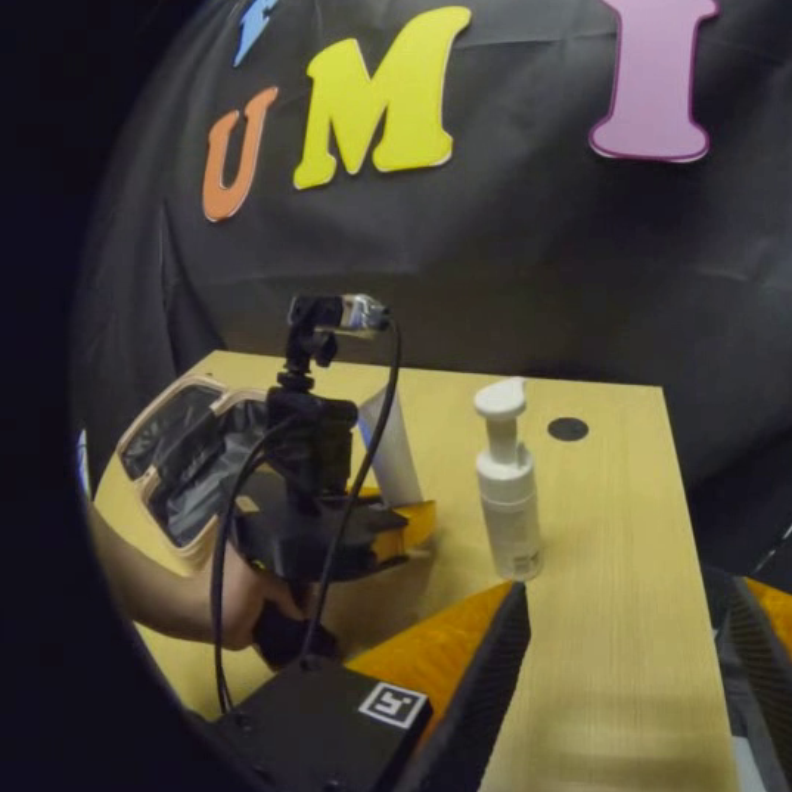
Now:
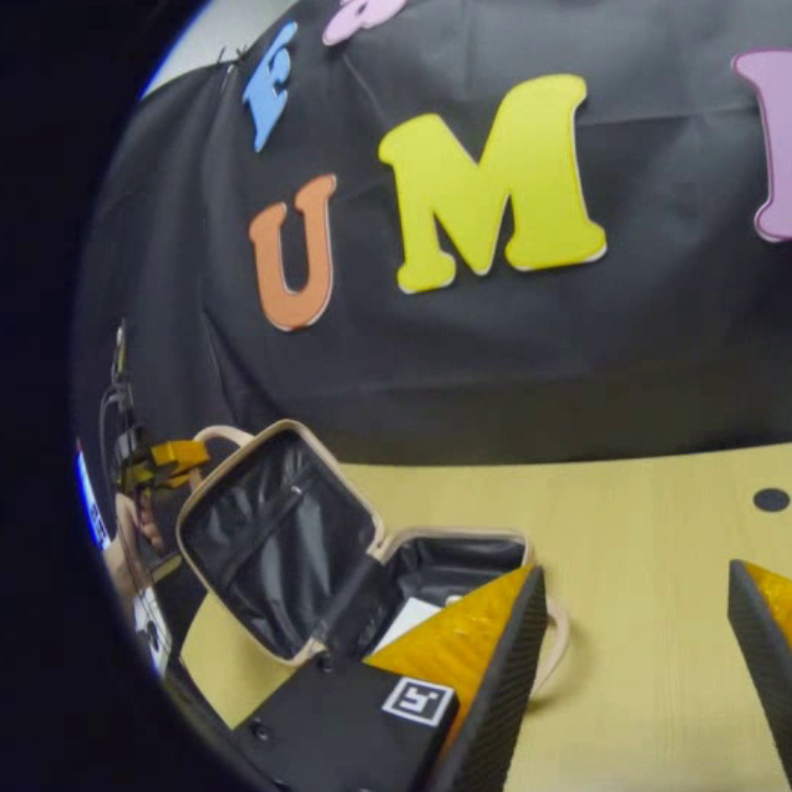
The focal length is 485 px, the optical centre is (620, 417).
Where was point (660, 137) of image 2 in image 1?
[521, 58]
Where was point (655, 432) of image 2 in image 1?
[481, 349]
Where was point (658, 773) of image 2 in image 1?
hidden
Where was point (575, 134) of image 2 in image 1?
[450, 55]
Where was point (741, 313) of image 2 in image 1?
[577, 234]
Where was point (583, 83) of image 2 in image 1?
[470, 12]
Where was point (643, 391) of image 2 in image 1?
[473, 304]
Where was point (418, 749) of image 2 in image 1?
on the gripper
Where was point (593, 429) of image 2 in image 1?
[424, 338]
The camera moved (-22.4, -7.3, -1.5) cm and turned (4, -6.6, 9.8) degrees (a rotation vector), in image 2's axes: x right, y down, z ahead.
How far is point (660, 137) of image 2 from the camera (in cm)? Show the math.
Same point in image 1: (521, 58)
Lens distortion: too large to triangulate
Depth by eye ≈ 61.0 cm
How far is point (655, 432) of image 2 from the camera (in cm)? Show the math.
Same point in image 1: (481, 349)
Lens distortion: too large to triangulate
Depth by eye ≈ 86.1 cm
